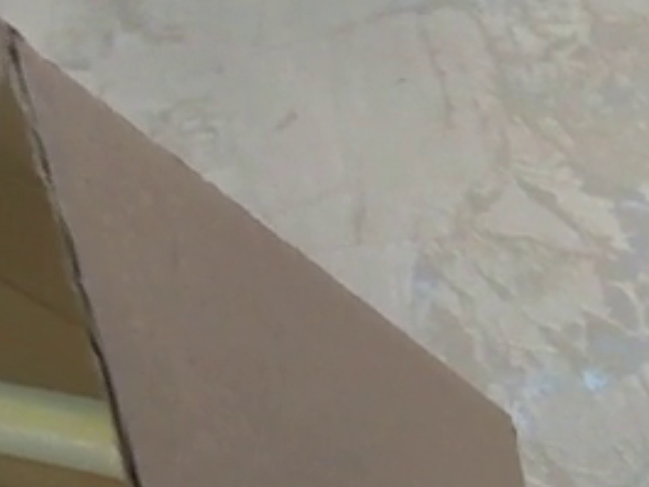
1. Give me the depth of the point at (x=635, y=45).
around 451mm
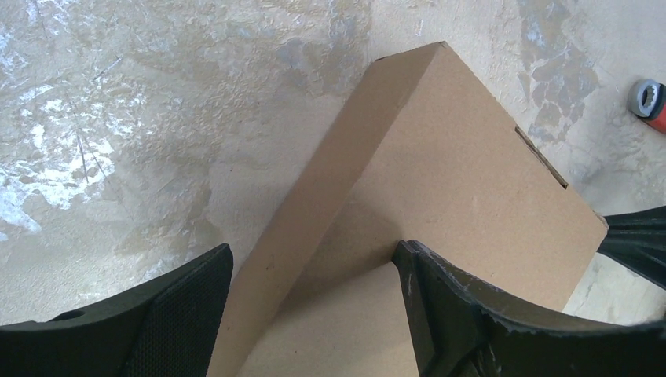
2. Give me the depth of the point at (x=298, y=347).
around 141mm
